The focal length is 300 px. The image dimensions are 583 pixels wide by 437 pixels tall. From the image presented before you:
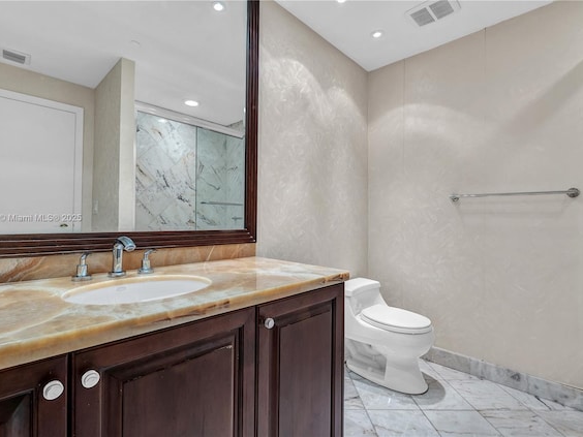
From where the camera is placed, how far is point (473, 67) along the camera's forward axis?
2.13 metres

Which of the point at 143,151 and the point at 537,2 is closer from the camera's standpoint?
the point at 143,151

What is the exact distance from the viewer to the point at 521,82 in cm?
195

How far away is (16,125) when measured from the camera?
942 mm

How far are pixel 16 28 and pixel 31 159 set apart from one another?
0.43 m

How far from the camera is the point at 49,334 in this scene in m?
0.53

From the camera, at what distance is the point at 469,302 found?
2.14 meters

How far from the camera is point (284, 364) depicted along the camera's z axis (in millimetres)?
973

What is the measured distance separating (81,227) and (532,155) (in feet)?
7.93

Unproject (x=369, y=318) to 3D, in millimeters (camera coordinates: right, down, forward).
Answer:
(486, 629, 1931)

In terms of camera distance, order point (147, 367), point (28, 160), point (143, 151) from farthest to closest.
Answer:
point (143, 151) → point (28, 160) → point (147, 367)

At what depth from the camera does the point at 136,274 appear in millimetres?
1114

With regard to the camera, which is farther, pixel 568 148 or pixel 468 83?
pixel 468 83

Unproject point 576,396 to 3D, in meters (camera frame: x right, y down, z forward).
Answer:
(1.59, 1.00, 1.77)

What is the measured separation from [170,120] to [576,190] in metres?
2.19

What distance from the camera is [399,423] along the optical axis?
1.61 m

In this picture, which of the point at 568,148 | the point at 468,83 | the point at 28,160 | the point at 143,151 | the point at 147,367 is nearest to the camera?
the point at 147,367

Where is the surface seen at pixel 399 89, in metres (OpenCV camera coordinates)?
(0.85, -1.03, 2.45)

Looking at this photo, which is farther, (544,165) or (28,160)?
(544,165)

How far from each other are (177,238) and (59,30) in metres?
0.87

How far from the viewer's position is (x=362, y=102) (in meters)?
2.55

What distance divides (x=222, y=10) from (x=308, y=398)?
1805 mm

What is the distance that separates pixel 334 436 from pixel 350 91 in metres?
2.24
